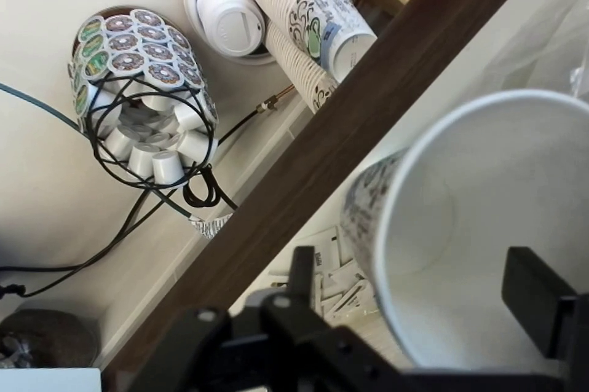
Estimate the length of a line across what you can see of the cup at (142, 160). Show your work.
Physical size ~ 4.9 cm
Edge pixels: (137, 175), (148, 144)
Apparent size = sqrt((148 - 137)**2 + (175 - 144)**2) = 33 px
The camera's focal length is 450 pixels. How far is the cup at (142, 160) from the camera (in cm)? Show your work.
Depth = focal length * physical size / apparent size = 450 * 4.9 / 33 = 66.8 cm
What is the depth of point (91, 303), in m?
1.06
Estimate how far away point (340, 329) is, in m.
0.10
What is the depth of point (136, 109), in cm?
68.3
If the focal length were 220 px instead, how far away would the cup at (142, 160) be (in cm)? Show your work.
Depth = focal length * physical size / apparent size = 220 * 4.9 / 33 = 32.7 cm
